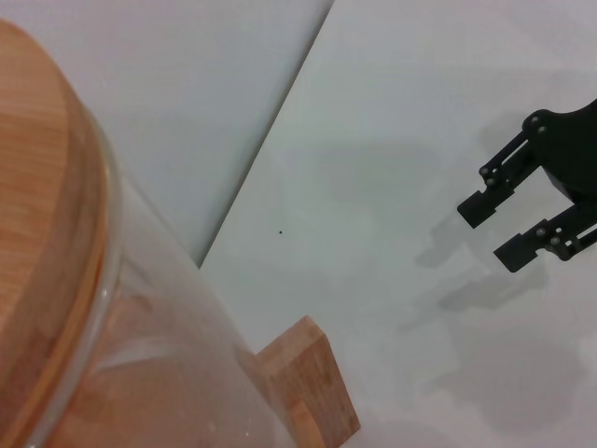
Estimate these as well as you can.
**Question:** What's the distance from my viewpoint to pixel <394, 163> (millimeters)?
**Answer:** Maybe 491 mm.

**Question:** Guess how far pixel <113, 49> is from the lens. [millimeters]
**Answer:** Close to 373 mm.

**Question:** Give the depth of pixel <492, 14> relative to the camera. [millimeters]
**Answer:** Maybe 575 mm.

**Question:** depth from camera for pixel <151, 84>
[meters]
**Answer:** It's roughly 0.409 m from the lens.

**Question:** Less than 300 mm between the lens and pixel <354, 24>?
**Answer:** no

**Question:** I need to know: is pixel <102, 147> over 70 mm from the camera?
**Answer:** yes

